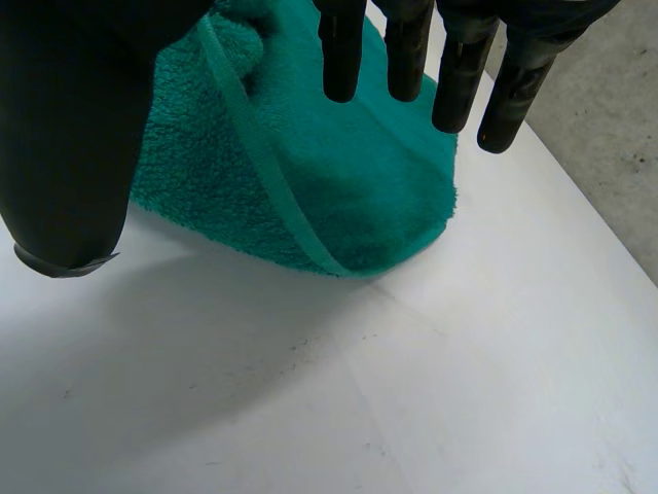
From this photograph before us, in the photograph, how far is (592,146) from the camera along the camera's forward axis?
0.558m

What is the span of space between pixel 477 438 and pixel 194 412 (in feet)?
0.454

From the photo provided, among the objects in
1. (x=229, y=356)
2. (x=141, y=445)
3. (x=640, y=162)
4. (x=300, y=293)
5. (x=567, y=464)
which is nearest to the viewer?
(x=141, y=445)

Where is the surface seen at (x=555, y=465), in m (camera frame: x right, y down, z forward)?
(0.124, 0.120, 0.217)

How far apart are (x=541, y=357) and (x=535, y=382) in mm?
25

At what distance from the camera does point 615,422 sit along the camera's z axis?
274 mm

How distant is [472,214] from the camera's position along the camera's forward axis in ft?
1.060

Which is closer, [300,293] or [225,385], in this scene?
[225,385]

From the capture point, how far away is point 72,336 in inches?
5.06

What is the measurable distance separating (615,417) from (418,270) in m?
0.181

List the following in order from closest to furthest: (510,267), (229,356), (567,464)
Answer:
(229,356) → (567,464) → (510,267)

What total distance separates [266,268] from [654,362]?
15.53 inches

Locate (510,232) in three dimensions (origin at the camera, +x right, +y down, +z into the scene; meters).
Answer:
(0.159, -0.010, 0.346)

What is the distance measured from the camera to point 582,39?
0.549m

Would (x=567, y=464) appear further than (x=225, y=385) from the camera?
Yes

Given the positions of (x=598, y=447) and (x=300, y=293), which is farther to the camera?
(x=598, y=447)

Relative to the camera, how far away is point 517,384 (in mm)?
237

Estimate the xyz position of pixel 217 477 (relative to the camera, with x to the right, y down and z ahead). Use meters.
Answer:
(-0.035, 0.075, 0.129)

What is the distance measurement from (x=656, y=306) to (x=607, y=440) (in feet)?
1.039

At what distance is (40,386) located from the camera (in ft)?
0.386

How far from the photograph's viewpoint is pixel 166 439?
127 millimetres

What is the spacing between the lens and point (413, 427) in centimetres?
18.0

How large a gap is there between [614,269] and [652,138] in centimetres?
19.0
